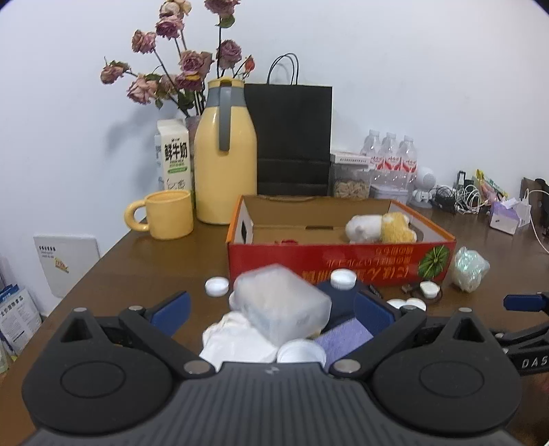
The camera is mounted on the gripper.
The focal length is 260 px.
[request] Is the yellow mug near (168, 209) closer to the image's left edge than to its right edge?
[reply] yes
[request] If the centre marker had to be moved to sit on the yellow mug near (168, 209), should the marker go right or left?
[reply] left
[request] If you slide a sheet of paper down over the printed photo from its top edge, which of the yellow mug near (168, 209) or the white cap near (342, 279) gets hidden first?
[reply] the yellow mug
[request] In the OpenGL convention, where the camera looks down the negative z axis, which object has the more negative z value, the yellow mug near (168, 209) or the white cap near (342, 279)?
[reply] the yellow mug
